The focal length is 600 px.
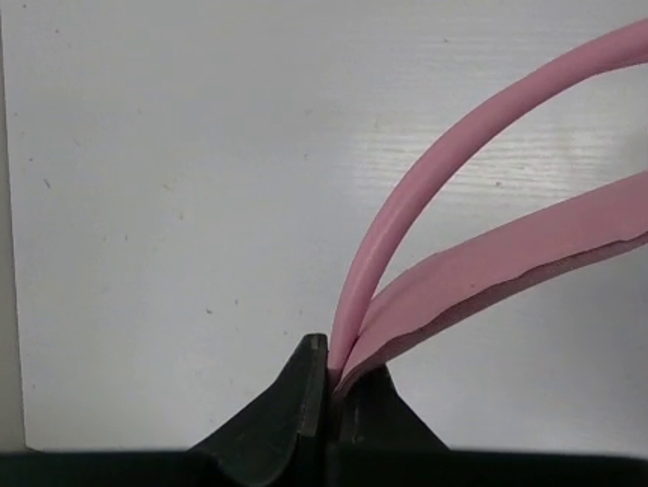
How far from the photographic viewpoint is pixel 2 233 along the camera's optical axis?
51.8 centimetres

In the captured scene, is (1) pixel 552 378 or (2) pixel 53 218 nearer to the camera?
(1) pixel 552 378

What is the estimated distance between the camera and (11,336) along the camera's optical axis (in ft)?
1.74

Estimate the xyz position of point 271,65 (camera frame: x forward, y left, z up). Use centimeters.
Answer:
(38.1, 3.2, 11.0)

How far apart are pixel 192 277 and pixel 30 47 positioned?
230mm

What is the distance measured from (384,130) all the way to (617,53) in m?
0.23

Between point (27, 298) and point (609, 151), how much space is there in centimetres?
46.7

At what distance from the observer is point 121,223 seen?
1.501 feet

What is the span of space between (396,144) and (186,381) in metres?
0.23

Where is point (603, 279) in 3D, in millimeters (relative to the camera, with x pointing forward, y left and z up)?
(292, -143, -18)

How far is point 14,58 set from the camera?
499 millimetres

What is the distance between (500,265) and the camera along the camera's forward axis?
4.29 inches

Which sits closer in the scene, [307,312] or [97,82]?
[307,312]

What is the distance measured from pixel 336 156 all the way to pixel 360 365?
26.1cm

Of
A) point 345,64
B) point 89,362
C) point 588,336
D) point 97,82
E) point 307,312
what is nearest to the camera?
point 588,336

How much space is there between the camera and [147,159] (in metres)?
0.44

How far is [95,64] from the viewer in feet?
1.49

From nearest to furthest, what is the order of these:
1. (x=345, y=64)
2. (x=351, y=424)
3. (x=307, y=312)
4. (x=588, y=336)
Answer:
(x=351, y=424)
(x=588, y=336)
(x=345, y=64)
(x=307, y=312)

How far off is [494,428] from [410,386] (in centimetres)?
5.5

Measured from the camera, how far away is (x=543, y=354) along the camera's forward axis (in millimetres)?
310

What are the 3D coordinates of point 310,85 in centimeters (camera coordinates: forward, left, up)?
(36.8, 0.7, 9.5)

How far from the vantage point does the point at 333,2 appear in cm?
35.6
